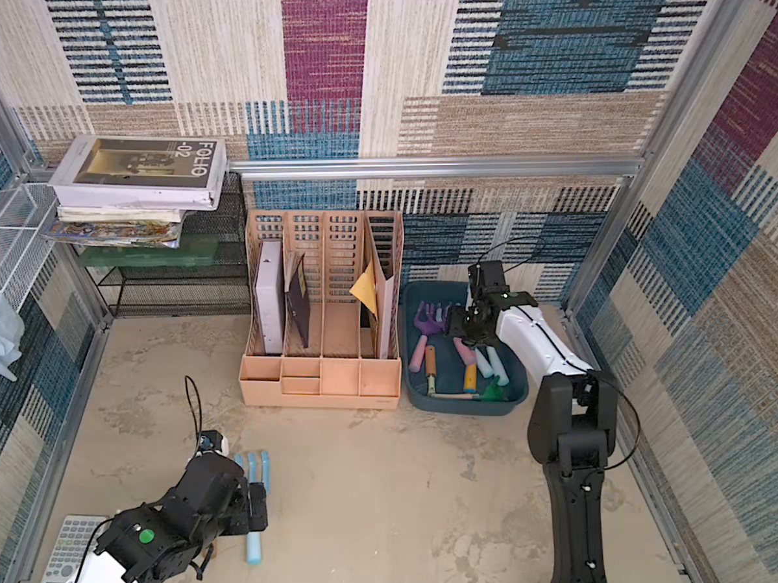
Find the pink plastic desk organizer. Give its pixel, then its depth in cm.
(326, 286), 119.8 cm
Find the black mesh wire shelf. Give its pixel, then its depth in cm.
(208, 264), 96.3 cm
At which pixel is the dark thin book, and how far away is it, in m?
(299, 294), 1.141 m
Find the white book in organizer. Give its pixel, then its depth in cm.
(270, 285), 98.4 cm
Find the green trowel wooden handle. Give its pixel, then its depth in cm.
(429, 353), 111.9 cm
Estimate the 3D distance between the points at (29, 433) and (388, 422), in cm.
71.6
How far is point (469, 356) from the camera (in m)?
1.072
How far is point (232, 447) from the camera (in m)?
0.999
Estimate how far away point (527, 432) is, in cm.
70.4
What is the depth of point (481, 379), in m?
1.085
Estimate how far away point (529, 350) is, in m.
0.721
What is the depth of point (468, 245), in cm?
115.1
